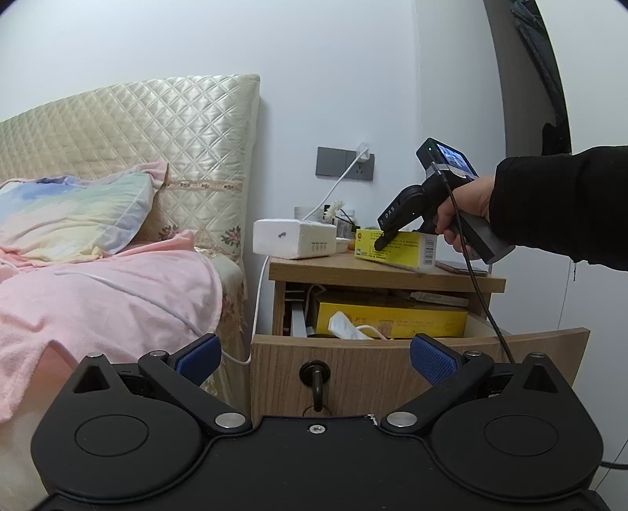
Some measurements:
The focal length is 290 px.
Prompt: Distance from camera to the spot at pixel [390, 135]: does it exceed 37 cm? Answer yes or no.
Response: Yes.

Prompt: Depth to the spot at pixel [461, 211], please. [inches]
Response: 11.2 in.

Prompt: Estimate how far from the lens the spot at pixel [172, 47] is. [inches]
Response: 27.4 in.

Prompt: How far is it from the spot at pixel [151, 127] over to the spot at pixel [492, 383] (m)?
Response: 0.848 m.

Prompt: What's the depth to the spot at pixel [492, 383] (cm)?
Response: 8.1 cm.

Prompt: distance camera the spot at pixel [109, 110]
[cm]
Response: 60.3 cm.

